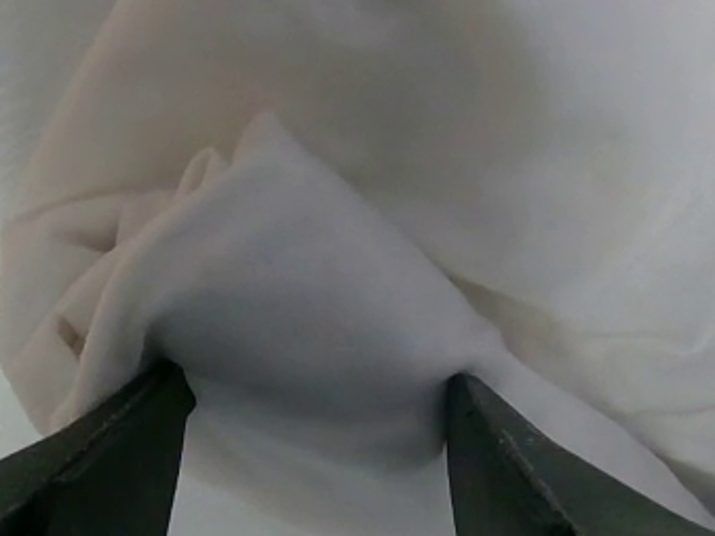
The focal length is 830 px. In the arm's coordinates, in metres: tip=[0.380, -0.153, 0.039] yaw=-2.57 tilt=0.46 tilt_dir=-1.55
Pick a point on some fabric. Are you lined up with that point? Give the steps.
Fabric: at (597, 96)
Where the gripper would land: (297, 349)
Error right in the image ~ 0.062 m
Error up in the image ~ 0.045 m
Image right, in the arm's axes = (cos(yaw), sin(yaw)) = (cos(-2.57), sin(-2.57)) = (-0.841, -0.541)
Image up, in the arm's axes = (-sin(yaw), cos(yaw)) = (0.541, -0.841)
Move = error right * image right + error up * image up = 0.062 * (-0.841, -0.541) + 0.045 * (0.541, -0.841) = (-0.028, -0.071) m
Target = tip + move = (0.380, -0.153) + (-0.028, -0.071) = (0.352, -0.224) m
Length of the move = sqrt((-0.028)**2 + (-0.071)**2) = 0.076 m
Lined up (within 0.02 m)? 0.076 >= 0.02, so no
